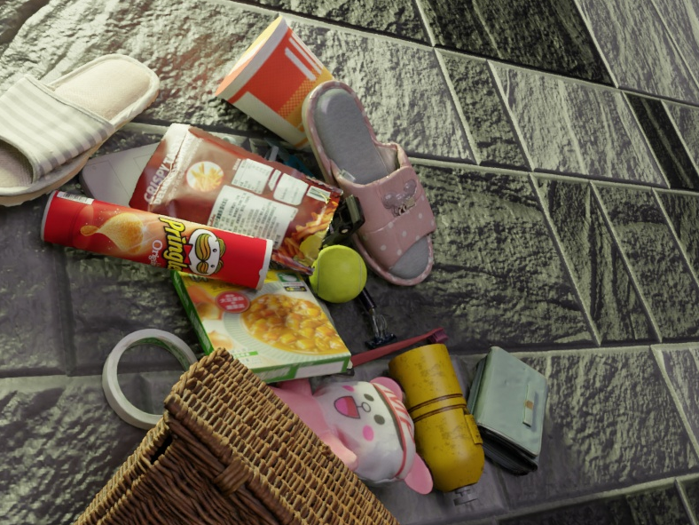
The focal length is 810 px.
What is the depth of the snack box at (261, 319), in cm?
81.1
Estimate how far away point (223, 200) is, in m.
0.838
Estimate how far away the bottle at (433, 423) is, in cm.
88.5
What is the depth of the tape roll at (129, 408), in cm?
76.7
